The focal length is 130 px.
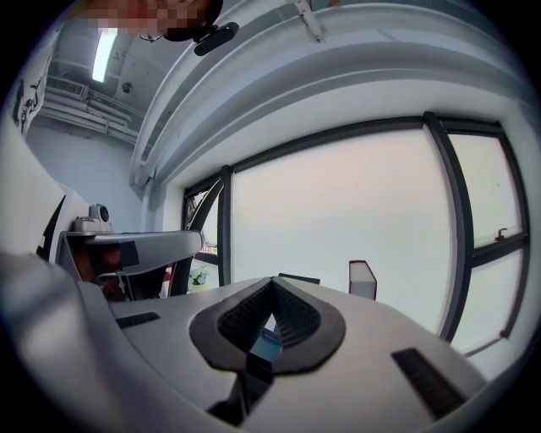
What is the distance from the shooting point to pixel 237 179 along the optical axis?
1158mm

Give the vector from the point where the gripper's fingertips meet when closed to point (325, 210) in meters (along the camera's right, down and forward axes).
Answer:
(0.323, -0.084, 0.627)

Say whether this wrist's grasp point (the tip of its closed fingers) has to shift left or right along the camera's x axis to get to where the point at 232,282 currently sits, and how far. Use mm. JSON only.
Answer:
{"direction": "left", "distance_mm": 344}

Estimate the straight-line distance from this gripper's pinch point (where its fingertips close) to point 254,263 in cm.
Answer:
90.8

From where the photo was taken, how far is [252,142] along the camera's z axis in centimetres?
84.7

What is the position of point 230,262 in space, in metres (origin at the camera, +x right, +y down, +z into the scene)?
(-0.370, 0.417, 1.056)

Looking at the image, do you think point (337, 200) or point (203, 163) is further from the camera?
point (203, 163)

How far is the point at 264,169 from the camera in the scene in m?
1.01

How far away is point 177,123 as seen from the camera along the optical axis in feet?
2.42

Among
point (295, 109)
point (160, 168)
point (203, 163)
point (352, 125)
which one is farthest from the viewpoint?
point (160, 168)

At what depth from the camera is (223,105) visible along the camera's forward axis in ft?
2.35

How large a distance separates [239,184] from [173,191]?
1.07 meters

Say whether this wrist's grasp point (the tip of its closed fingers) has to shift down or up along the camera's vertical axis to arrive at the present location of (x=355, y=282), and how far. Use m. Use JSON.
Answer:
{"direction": "down", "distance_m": 0.071}

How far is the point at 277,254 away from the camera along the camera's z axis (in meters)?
0.86

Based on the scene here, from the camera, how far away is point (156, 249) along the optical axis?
0.08m

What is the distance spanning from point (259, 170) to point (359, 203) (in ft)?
2.56

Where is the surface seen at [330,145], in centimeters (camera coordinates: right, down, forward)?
(39.6, -47.6, 75.6)

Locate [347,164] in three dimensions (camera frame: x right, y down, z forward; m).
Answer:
(0.463, -0.312, 0.687)

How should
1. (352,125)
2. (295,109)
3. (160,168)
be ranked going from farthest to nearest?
(160,168), (352,125), (295,109)

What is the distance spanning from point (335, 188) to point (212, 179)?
1188 mm

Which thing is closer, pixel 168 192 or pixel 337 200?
pixel 337 200

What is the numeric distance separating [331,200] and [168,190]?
6.086ft

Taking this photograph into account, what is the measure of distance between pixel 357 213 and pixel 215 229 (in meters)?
1.29

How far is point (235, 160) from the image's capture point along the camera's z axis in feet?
3.52

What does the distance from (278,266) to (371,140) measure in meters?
1.03

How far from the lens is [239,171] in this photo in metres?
1.16

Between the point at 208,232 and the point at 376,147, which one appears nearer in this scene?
the point at 376,147
